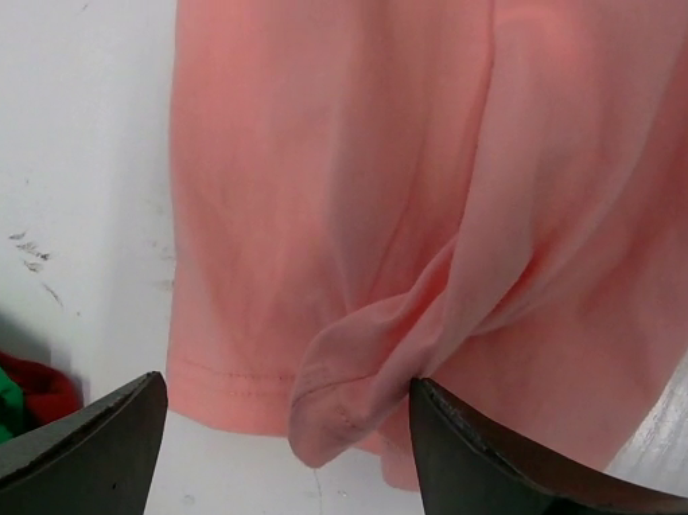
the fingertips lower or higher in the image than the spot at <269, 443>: higher
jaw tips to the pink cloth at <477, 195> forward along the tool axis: 3.5 cm
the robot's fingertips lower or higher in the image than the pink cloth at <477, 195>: lower
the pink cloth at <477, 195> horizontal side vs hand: right
